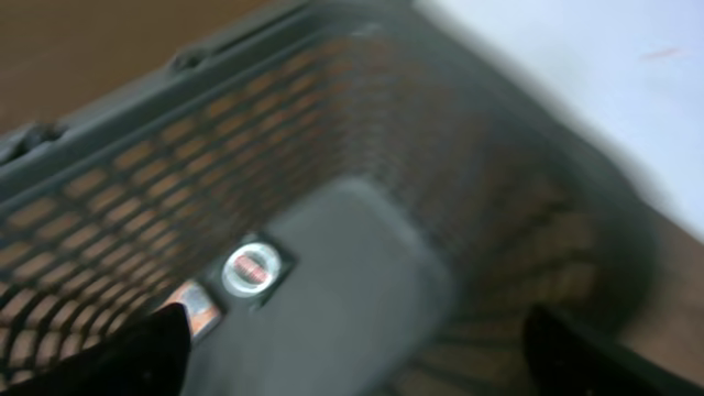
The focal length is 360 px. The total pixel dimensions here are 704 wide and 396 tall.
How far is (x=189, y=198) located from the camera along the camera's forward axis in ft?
1.072

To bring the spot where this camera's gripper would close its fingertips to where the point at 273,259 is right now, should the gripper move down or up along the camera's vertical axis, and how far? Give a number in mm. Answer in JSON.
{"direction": "down", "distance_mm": 35}

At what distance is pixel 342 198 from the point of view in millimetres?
466

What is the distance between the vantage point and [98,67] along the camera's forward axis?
22.51 inches

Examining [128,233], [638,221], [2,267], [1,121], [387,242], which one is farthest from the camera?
[1,121]

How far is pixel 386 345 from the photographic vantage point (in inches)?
15.40

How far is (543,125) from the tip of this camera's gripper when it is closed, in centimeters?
19.5

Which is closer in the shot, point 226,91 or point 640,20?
point 226,91

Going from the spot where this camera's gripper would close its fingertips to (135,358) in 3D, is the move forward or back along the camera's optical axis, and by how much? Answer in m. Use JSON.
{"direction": "back", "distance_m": 0.021}

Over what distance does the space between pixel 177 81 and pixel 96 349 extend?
0.211 m

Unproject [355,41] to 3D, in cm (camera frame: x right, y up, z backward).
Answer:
(0.1, 13.0, -29.4)

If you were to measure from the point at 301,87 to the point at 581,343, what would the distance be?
0.951 feet

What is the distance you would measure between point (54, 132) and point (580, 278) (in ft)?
1.104

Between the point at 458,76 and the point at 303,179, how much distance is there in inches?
9.01

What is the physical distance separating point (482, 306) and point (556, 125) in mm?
206

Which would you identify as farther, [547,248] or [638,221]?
[547,248]

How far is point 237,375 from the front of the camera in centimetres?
37.8

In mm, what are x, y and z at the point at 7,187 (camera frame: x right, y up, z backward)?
(-210, 7, -214)

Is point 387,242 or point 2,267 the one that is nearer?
point 2,267

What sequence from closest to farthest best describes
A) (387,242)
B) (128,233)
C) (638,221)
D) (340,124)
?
(638,221) → (128,233) → (340,124) → (387,242)

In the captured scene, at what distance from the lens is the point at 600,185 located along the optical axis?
0.213 meters

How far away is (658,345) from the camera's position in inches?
16.66

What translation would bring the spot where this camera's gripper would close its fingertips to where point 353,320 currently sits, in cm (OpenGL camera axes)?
(-0.1, -10.4, -30.8)

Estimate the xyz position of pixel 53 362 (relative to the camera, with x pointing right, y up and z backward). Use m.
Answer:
(-0.260, -0.141, -0.305)

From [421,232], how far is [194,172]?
26.0cm

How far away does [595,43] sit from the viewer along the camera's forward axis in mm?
437

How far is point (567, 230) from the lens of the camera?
241 millimetres
